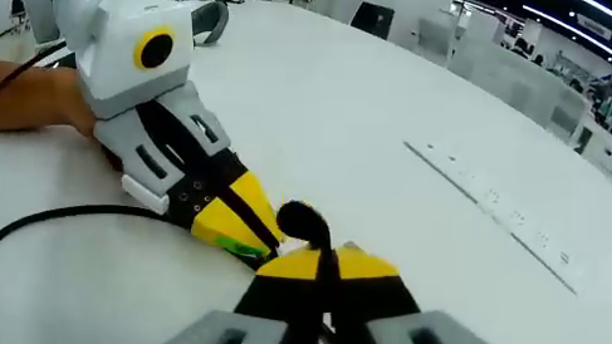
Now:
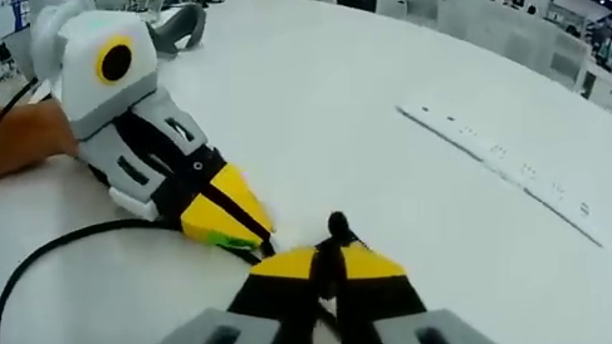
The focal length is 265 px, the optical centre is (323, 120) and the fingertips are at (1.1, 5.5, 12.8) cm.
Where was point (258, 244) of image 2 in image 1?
[266, 254]
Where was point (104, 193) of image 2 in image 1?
[112, 177]
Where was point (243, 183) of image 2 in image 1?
[262, 193]
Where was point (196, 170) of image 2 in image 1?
[216, 172]
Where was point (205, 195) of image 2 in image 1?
[222, 199]
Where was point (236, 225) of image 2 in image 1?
[248, 232]
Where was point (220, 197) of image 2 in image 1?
[237, 203]
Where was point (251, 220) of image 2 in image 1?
[265, 229]
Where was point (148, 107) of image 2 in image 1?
[175, 99]
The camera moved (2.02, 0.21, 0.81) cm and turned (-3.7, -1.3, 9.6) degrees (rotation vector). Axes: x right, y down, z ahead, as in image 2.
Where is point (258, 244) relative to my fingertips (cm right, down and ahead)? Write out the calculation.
Same point in image 1: (266, 254)
Lens distortion: too large to triangulate
Depth: about 13.9 cm
Right of the camera: about -3.8 cm
Down from the camera: about 7.2 cm
From the fingertips = (right, down, depth) - fingertips = (-3.8, 7.2, 13.9) - (1.1, 5.5, 12.8) = (-4.9, 1.7, 1.1) cm
Between the fingers? maybe
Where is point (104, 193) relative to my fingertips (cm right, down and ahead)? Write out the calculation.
Same point in image 1: (112, 177)
Lens distortion: too large to triangulate
Depth: about 15.8 cm
Right of the camera: about -18.2 cm
Down from the camera: about 6.1 cm
From the fingertips = (right, down, depth) - fingertips = (-18.2, 6.1, 15.8) - (1.1, 5.5, 12.8) = (-19.3, 0.6, 3.0) cm
Between the fingers? no
